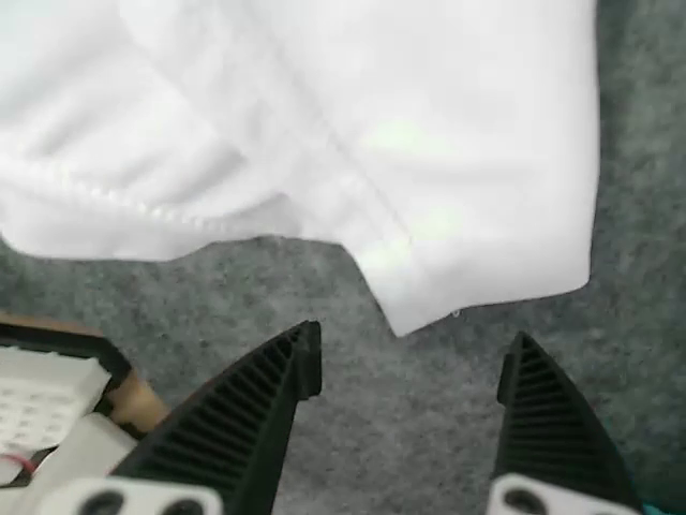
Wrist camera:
In this photo, of the spot at pixel column 35, row 428 and the white shirt at pixel column 323, row 129, the more distant one is the spot at pixel column 35, row 428.
From the look of it, the spot at pixel column 322, row 431 is 18.2 cm from the camera.
Subtracting the depth of the spot at pixel column 362, row 146 from that of the spot at pixel column 635, row 377 gives 2.6 cm.
The straight-line distance between the spot at pixel column 197, row 321 and the white shirt at pixel column 323, row 129 is 8.0 cm.
